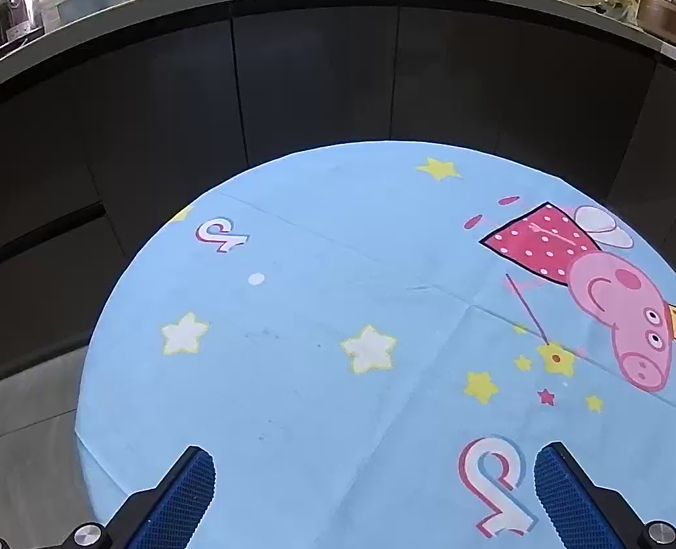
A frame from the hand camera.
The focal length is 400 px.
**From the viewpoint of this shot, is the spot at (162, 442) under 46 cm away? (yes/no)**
yes

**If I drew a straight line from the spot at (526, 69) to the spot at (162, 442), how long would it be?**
The straight-line distance between the spot at (526, 69) and the spot at (162, 442) is 110.8 cm.

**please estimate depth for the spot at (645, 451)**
Measured from the camera, the spot at (645, 451) is 19.0 cm away.

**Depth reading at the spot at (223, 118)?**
The image puts the spot at (223, 118) at a depth of 76.1 cm.

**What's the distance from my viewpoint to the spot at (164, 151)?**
From the lens, the spot at (164, 151) is about 75.4 cm away.

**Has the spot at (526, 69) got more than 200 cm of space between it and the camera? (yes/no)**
no

